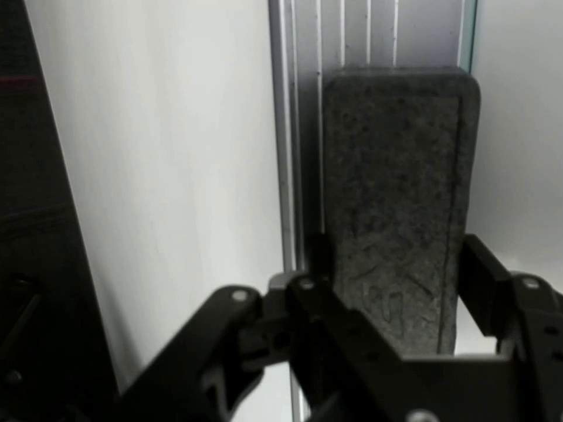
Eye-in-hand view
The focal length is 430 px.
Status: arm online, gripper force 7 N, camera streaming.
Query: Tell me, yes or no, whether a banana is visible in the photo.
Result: No, there is no banana visible.
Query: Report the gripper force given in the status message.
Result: The gripper force is 7 N.
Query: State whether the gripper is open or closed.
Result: The gripper is closed on an object between its fingers.
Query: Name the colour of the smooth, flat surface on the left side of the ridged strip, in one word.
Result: White
Query: In terms of distance from the camera, does pixel [475, 199] exceed pixel [457, 108]? (yes/no)
Result: yes
Query: I need to know which is nearer the camera, pixel [478, 47] or the black eraser at pixel [397, 176].
Result: black eraser at pixel [397, 176]
Query: please estimate depth for pixel [443, 164]
Give it in cm.
Result: 14.5
Query: how far away is pixel [519, 325] from the camera in this shot
Give it in cm.
Result: 9.4
